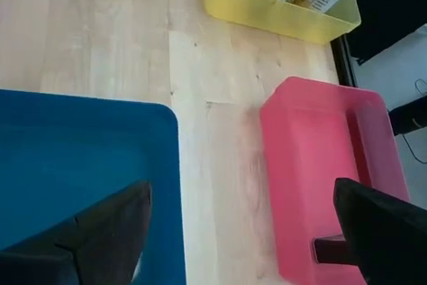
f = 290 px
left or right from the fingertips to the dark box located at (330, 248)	right
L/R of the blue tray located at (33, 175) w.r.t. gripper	left
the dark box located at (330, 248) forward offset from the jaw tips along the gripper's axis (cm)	19.5
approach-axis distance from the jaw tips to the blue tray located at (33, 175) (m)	0.152
